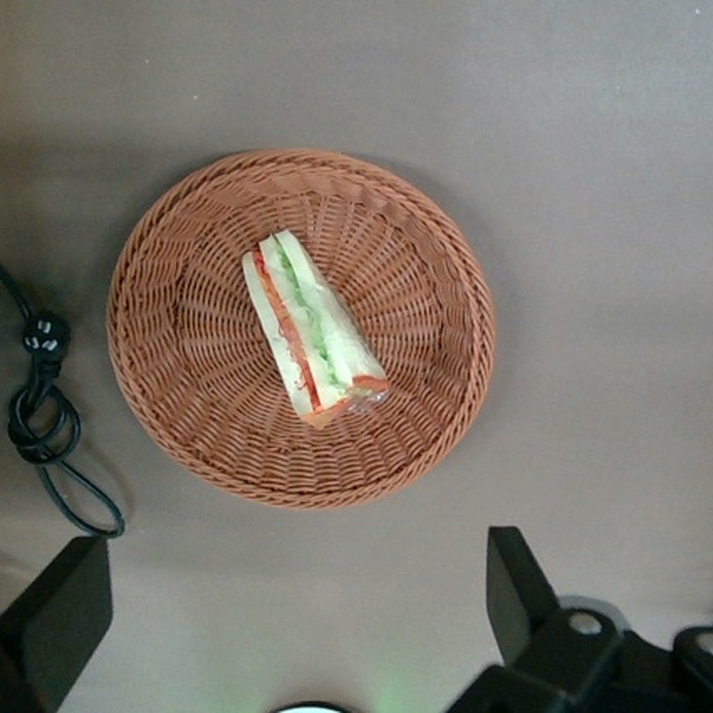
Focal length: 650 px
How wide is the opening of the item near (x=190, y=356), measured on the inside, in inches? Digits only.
11
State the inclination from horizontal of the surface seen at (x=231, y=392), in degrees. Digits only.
1
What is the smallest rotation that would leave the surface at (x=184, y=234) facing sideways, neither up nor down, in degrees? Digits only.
28
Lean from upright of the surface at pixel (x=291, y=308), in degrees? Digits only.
37
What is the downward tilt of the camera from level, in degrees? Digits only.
66
